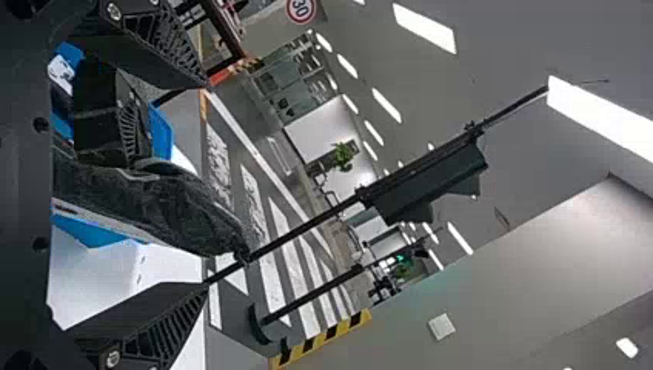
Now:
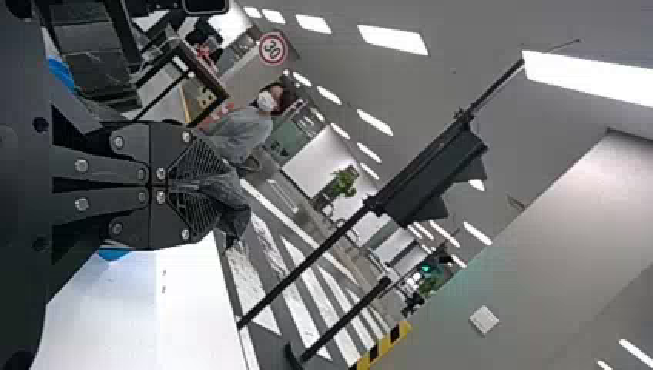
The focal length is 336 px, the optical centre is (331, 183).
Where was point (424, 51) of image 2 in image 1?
[452, 49]
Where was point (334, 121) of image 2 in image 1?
[347, 92]
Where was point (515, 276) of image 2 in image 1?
[481, 293]
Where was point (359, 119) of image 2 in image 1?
[372, 98]
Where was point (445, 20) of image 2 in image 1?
[483, 23]
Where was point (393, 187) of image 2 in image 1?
[387, 183]
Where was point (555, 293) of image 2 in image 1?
[513, 318]
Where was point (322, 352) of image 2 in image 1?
[284, 319]
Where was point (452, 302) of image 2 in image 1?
[416, 303]
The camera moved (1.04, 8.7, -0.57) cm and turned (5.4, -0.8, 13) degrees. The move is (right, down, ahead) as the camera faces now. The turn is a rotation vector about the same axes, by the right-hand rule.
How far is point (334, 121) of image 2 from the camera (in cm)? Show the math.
Match in image 1: (347, 92)
Lens distortion: small
With the camera's turn undone = (347, 92) rotated by (-5.4, 0.8, -13) degrees = (334, 123)
Parallax in y = 123 - 121 = 2 px, too small to triangulate
Depth by eye ≈ 694.5 cm
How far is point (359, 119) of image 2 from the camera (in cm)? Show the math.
Match in image 1: (372, 98)
Lens distortion: small
With the camera's turn undone = (372, 98) rotated by (-5.4, 0.8, -13) degrees = (360, 123)
Parallax in y = 123 - 119 = 4 px, too small to triangulate
Depth by eye ≈ 674.0 cm
